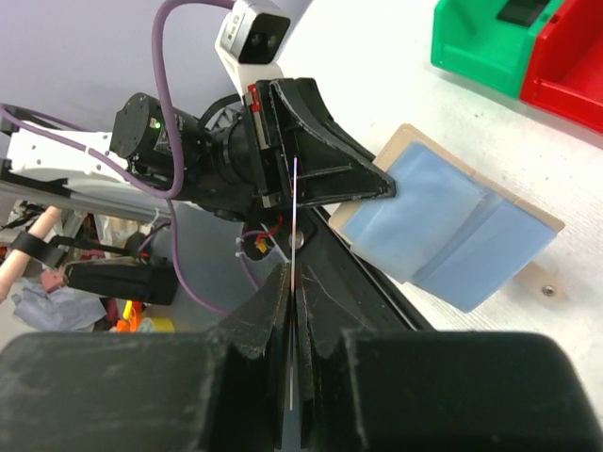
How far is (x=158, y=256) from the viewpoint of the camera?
32.95 inches

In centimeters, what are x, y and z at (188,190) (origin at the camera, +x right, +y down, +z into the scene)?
(-11.1, -3.4, 37.1)

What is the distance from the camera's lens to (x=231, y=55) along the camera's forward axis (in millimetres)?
279

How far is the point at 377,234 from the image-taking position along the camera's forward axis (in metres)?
0.282

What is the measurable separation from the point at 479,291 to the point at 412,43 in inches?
14.71

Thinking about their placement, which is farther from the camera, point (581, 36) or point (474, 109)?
point (474, 109)

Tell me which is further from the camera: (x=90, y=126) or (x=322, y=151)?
(x=90, y=126)

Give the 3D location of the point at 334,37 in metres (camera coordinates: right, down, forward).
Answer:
(0.059, -0.311, 0.611)

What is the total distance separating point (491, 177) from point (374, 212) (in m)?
0.203

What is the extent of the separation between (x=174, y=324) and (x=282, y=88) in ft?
2.064

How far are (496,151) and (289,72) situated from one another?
40.4cm

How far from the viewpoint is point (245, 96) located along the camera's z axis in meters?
0.279

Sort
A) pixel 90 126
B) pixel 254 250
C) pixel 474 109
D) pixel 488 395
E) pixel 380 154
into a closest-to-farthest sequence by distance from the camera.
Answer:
1. pixel 488 395
2. pixel 380 154
3. pixel 474 109
4. pixel 254 250
5. pixel 90 126

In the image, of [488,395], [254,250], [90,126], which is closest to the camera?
[488,395]

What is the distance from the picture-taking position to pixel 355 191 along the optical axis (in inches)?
10.96

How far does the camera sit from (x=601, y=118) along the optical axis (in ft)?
1.032

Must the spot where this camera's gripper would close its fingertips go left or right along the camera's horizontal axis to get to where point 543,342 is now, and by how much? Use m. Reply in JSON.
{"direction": "right", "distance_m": 0.025}

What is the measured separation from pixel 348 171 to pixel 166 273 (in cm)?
62.3

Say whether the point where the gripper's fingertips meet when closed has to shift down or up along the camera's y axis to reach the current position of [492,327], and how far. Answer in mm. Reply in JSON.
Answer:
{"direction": "down", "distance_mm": 86}

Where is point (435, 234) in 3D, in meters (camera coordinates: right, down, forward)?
(0.098, 0.007, 0.268)

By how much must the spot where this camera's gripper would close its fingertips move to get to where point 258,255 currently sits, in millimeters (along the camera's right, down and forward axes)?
(-66, 34, 479)

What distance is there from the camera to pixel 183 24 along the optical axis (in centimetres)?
63.0

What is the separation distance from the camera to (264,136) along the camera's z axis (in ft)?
0.930

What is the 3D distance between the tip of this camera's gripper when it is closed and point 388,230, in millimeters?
147

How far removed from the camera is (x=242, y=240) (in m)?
0.655

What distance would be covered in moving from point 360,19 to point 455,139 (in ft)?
0.911
